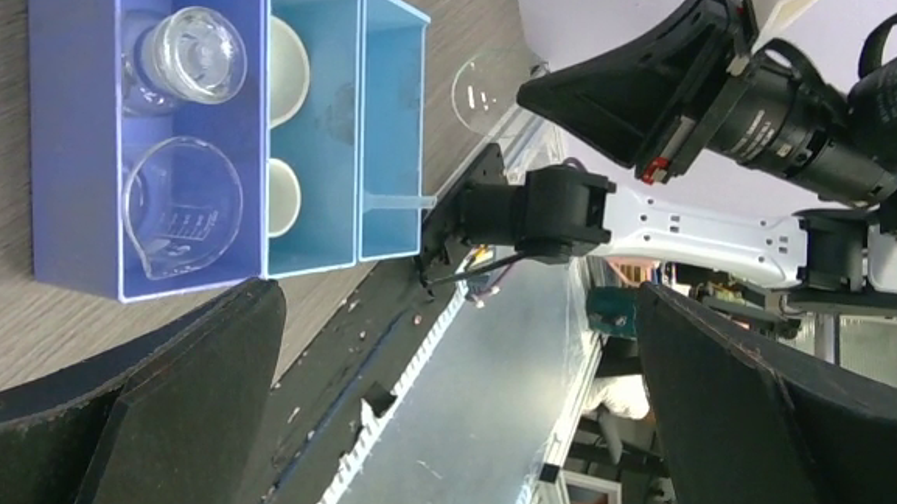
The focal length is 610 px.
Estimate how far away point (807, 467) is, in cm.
7.2
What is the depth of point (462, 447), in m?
0.667
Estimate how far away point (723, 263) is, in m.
0.557
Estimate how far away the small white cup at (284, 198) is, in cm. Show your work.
True span ≈ 4.2 cm
Opposite edges: (284, 162), (284, 234)
Span in the image = 234 - 162 = 72 px
Distance = focal length · true span / span in the image = 610 · 4.2 / 72 = 35.6 cm
